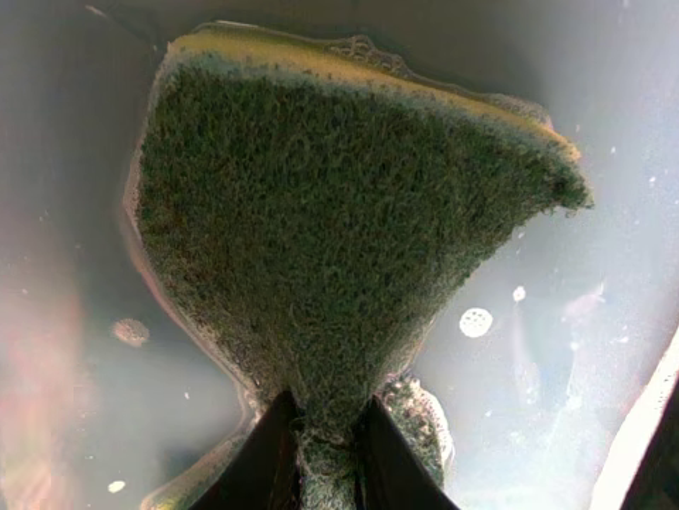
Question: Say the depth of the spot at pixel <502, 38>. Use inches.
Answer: Approx. 3.1in

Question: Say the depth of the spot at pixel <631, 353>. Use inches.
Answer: Approx. 4.5in

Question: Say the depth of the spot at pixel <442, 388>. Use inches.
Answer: Approx. 4.2in

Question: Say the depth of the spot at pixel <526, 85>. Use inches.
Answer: Approx. 3.3in

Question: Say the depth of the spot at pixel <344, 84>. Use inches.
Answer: Approx. 2.7in

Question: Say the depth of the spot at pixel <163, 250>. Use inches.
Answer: Approx. 3.2in

